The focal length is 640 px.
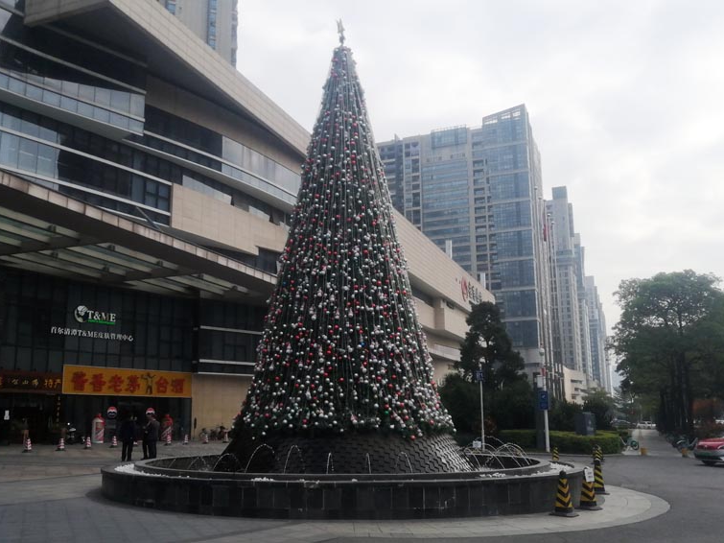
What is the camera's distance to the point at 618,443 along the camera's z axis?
30359 millimetres

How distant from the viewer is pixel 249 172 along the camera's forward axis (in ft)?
122

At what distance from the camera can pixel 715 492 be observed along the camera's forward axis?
14139mm

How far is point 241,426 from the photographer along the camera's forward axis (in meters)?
12.4

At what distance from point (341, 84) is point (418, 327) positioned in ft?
18.8

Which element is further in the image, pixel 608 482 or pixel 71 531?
pixel 608 482

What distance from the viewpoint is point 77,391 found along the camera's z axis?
29.4 meters

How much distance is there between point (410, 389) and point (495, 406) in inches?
868

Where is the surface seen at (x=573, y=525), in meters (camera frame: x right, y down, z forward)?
(3.18, 3.81, 9.65)

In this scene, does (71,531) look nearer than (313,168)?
Yes

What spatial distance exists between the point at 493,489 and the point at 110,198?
24.1 m

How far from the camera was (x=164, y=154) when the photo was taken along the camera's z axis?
3209 centimetres

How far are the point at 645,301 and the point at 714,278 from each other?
468 centimetres

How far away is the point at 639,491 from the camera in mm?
14641

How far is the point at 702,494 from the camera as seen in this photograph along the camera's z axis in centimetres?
1386

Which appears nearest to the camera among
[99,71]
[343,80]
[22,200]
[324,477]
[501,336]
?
[324,477]

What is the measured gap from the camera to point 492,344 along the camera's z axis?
122 ft

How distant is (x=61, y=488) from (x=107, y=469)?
199 centimetres

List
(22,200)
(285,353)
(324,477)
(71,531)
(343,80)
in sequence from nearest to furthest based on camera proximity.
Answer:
1. (71,531)
2. (324,477)
3. (285,353)
4. (343,80)
5. (22,200)

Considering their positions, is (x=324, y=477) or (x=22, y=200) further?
(x=22, y=200)

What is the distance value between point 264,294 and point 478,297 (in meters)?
46.9

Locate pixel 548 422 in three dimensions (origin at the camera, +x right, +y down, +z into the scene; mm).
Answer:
(8803, 7147, 30378)

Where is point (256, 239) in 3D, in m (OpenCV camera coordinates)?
(-6.06, -1.85, 36.82)
